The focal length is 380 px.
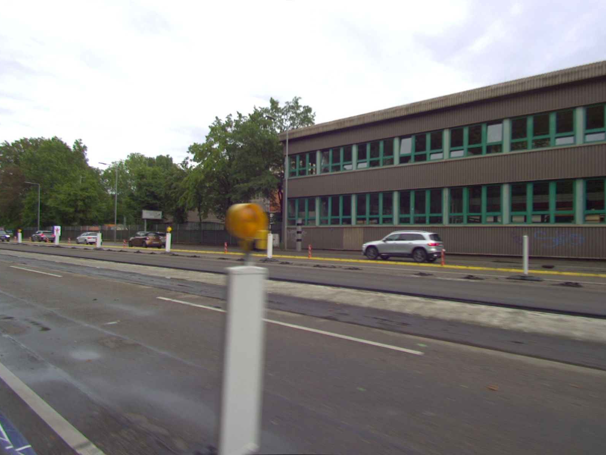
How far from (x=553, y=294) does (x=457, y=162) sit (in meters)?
19.2

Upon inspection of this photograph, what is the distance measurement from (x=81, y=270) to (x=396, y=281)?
9.02 metres

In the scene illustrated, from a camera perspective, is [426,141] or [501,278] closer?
[501,278]

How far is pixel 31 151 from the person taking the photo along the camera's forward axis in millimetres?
74103

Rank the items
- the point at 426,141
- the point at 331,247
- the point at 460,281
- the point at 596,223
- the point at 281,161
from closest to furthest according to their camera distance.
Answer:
the point at 460,281 → the point at 596,223 → the point at 331,247 → the point at 426,141 → the point at 281,161

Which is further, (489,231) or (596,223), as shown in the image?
(489,231)

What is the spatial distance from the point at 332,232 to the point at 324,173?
4.98 m

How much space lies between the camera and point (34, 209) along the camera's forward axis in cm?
7395

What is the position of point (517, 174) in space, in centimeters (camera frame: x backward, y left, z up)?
(-2302, -1289, 307)

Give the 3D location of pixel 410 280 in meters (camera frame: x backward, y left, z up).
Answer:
(-9.29, -2.62, -1.26)

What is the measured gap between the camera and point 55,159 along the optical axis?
247 ft

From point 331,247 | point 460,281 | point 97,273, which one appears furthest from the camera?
point 331,247

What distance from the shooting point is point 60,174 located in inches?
3012

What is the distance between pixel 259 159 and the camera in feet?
134

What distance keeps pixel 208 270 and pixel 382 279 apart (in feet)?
17.7

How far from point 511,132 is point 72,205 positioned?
6489 cm

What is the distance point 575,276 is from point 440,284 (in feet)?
15.9

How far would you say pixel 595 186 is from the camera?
25.6 meters

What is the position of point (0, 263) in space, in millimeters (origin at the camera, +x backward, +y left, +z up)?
(-12978, 10637, -1222)

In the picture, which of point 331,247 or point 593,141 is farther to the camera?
point 331,247

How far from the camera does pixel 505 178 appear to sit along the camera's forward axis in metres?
23.4

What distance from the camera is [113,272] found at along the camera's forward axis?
10.9 metres

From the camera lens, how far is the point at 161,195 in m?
50.2
